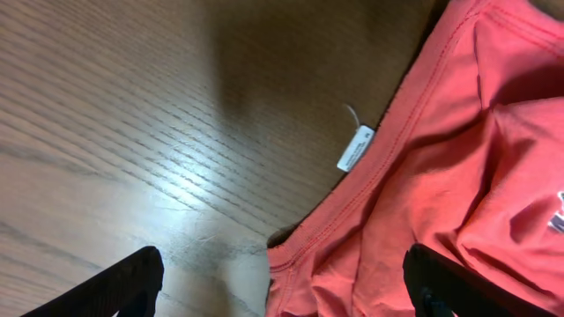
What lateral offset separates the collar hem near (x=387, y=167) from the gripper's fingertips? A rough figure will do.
Right by 0.07 meters
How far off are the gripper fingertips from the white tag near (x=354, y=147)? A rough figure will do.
0.11 meters
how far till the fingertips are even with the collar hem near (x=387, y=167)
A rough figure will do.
0.10 meters
